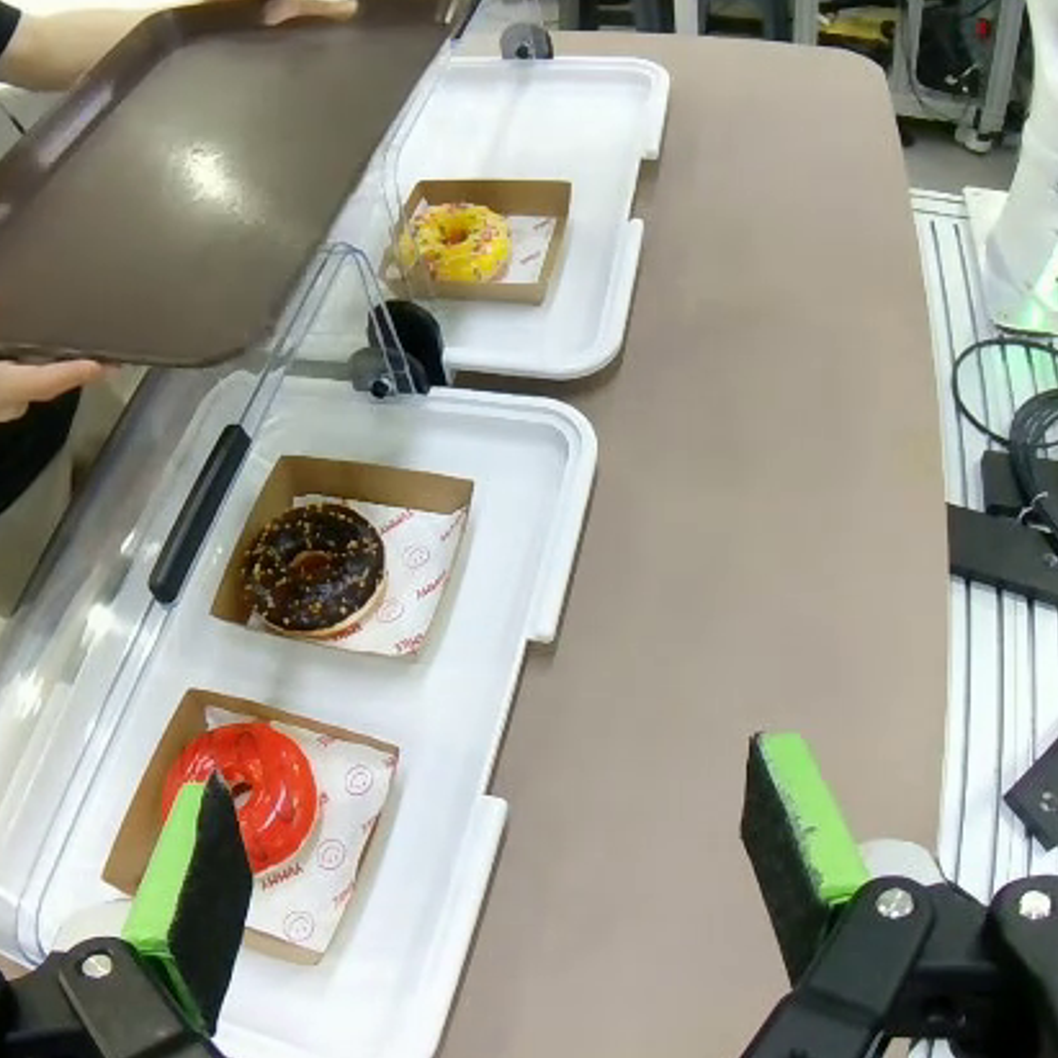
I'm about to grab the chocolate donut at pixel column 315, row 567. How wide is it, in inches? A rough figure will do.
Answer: 3 inches
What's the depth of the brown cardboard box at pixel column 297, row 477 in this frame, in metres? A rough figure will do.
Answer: 0.64 metres
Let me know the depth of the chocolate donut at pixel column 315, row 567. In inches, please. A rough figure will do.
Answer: 23 inches
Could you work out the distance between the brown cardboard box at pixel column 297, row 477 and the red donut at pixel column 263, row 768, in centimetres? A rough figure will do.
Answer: 22 centimetres
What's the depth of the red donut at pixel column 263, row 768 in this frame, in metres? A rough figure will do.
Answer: 0.51 metres
